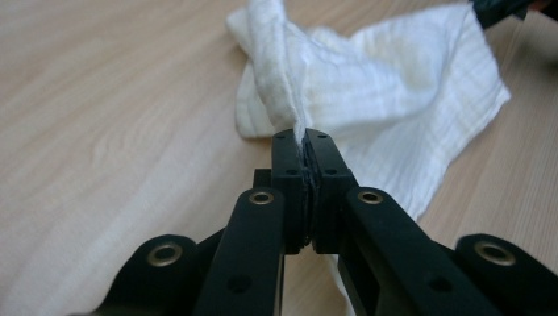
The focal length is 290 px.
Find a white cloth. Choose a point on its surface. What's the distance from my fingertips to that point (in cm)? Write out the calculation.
Where the fingertips would meet: at (304, 163), depth ≈ 11.2 cm
White cloth: at (398, 88), depth ≈ 18.8 cm
Forward = object depth − fingertip depth = 18.8 − 11.2 = 7.6 cm
Right of the fingertips ≈ 6.9 cm
Down from the fingertips ≈ -4.8 cm
Total distance = √(forward² + right² + down²) = √(7.6² + 6.9² + (-4.8)²) = 11.3 cm
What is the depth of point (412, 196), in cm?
18.4
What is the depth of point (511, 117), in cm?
23.7
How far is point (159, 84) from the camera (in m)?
0.20
